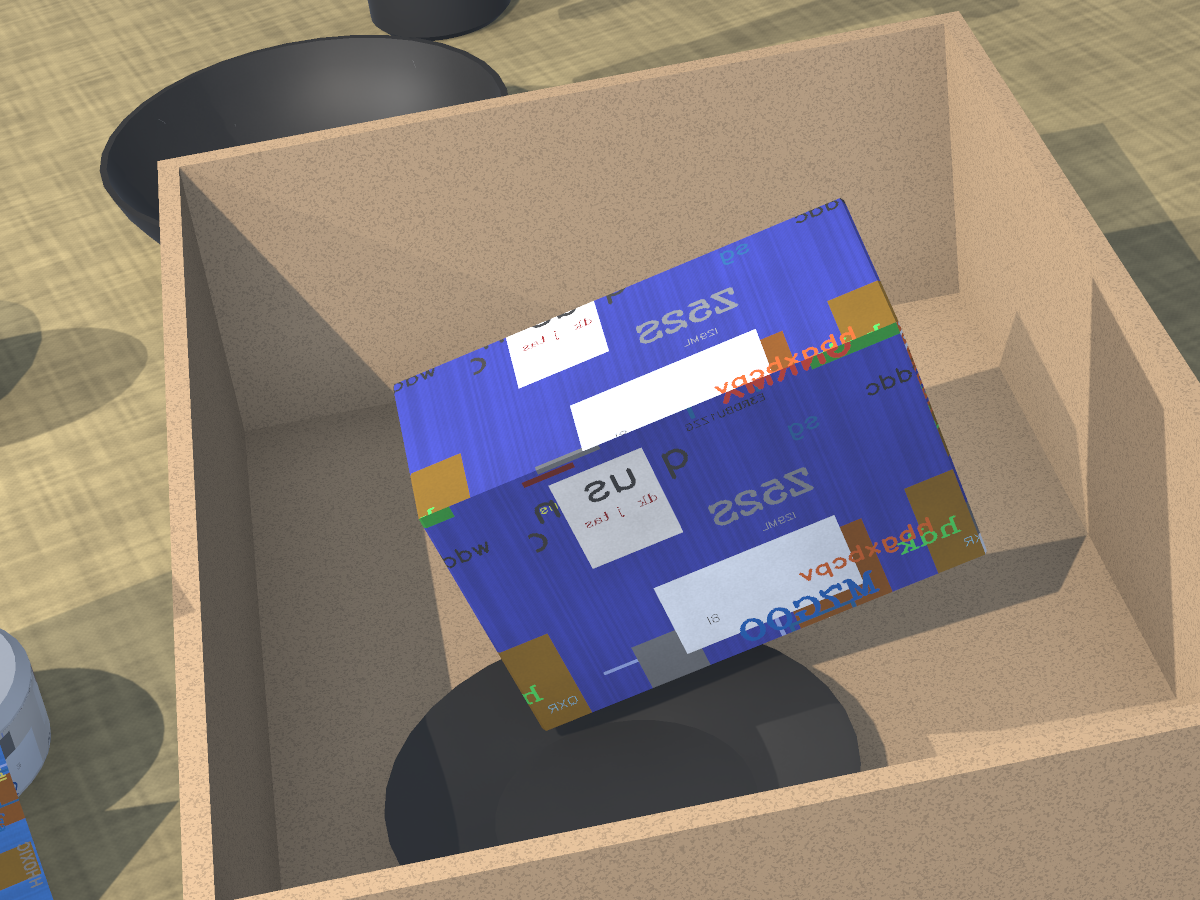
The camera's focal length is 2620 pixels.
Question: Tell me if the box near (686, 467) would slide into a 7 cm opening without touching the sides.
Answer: No.

